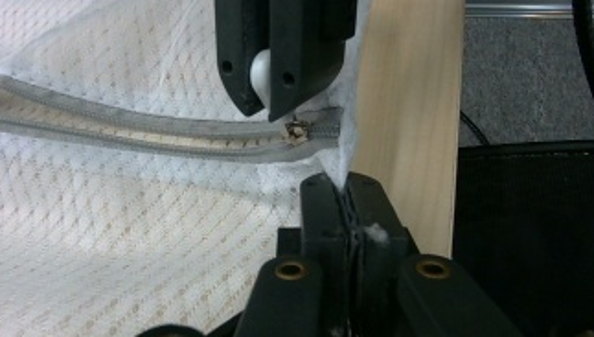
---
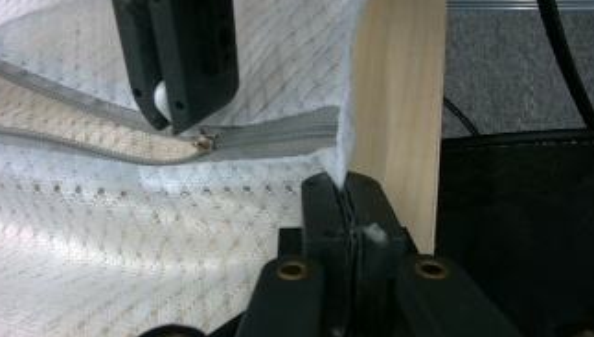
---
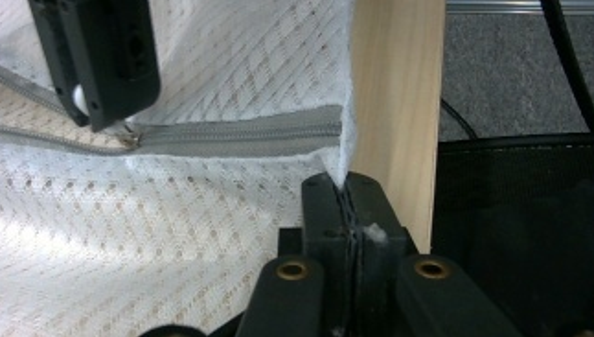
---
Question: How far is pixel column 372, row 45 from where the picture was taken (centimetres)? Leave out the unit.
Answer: 15.2

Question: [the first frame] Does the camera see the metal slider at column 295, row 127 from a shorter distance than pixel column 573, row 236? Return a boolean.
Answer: True

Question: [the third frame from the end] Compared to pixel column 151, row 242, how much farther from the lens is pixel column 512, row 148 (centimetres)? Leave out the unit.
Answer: 12.4

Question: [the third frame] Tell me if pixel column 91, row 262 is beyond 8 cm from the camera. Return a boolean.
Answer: True

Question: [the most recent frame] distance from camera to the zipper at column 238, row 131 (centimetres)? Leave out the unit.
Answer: 12.9

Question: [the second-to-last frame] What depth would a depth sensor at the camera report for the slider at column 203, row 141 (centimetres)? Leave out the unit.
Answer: 12.8

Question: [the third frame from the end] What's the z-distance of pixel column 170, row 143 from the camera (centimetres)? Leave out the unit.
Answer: 14.1

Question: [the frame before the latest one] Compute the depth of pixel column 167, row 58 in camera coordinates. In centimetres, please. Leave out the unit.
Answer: 9.9

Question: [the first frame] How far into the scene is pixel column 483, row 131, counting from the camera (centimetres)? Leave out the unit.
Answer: 73.9

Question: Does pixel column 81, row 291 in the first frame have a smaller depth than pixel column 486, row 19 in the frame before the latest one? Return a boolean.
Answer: True

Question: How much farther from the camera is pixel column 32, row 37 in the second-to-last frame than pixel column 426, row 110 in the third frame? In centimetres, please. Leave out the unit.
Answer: 3.5

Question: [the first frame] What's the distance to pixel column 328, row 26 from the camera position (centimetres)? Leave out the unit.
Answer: 8.6

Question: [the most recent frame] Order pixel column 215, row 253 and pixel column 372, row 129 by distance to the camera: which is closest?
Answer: pixel column 215, row 253

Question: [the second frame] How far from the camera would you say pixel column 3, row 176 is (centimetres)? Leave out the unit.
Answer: 13.1

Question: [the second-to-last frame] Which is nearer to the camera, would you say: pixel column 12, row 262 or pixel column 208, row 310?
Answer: pixel column 208, row 310

